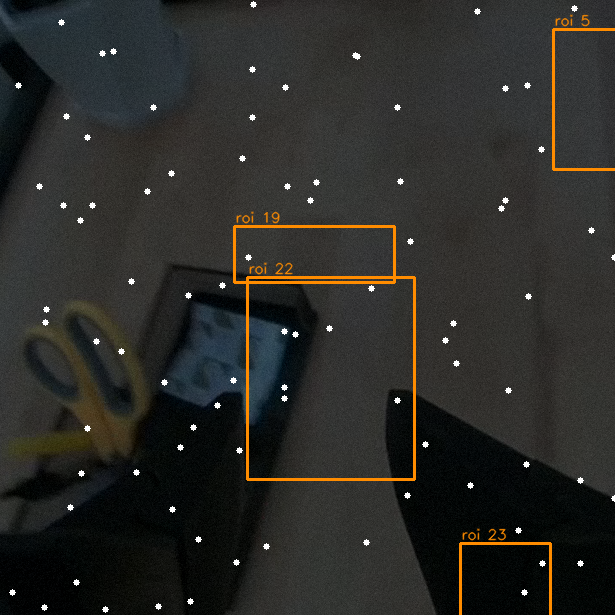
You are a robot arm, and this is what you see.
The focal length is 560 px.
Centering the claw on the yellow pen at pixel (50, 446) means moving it thirteen centimetres left and twelve centimetres down.
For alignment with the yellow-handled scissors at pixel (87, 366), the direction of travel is left.
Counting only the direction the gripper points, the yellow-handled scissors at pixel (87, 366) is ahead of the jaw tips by seventeen centimetres.
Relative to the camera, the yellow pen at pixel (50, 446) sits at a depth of thirty-one centimetres.
